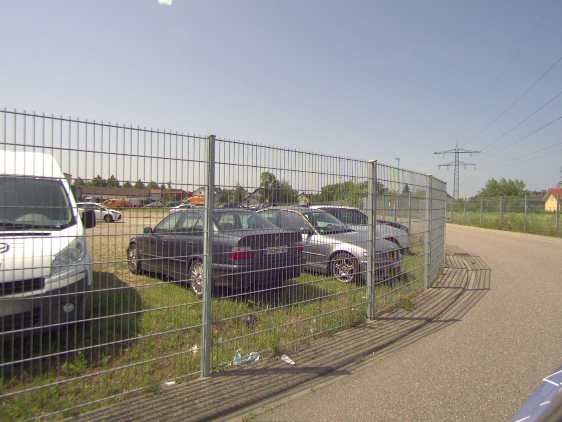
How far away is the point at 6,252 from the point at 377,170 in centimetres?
424

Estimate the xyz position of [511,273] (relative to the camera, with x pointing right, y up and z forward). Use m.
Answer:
(5.39, -1.40, 8.30)

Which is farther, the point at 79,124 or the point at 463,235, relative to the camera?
the point at 463,235

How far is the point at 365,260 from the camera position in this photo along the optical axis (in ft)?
21.3

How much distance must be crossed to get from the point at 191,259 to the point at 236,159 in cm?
291

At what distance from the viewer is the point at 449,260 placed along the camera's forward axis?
9670 millimetres

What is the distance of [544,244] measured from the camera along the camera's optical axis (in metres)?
14.0

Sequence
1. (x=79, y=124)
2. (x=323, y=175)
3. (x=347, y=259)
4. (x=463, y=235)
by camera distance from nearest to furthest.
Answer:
1. (x=79, y=124)
2. (x=323, y=175)
3. (x=347, y=259)
4. (x=463, y=235)

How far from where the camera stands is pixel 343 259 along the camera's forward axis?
6.80m

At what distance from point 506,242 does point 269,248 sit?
13563 millimetres

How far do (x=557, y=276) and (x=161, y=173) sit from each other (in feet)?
29.0

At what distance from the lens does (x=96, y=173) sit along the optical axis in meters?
2.58

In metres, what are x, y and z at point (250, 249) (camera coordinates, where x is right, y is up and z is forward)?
(-0.44, -0.54, 5.00)

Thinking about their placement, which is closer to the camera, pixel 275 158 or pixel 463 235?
pixel 275 158

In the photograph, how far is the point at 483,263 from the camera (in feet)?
31.5

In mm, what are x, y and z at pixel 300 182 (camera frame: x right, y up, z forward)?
(210, 297, 3755)

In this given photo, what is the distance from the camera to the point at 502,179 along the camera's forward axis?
2887 inches

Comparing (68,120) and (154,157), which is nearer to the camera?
(68,120)

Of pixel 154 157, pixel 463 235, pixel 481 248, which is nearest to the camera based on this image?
pixel 154 157

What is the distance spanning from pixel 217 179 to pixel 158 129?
0.66 metres

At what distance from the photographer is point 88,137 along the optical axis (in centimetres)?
255

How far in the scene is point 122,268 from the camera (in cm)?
782

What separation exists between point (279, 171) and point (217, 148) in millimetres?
717
